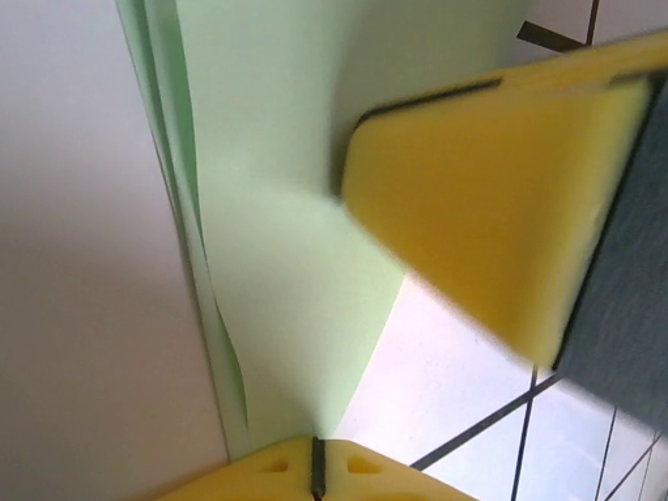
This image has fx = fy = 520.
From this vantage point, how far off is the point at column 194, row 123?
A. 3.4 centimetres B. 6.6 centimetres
B. 6.6 centimetres
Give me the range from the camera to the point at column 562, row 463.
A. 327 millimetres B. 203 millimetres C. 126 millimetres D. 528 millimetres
B. 203 millimetres
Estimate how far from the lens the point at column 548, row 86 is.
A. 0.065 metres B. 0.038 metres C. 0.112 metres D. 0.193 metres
A. 0.065 metres
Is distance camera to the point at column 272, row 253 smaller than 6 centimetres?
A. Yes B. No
B. No
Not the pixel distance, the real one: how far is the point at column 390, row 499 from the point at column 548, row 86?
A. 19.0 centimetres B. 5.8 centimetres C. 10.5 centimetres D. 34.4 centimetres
B. 5.8 centimetres
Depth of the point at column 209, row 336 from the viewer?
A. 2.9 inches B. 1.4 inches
A. 2.9 inches
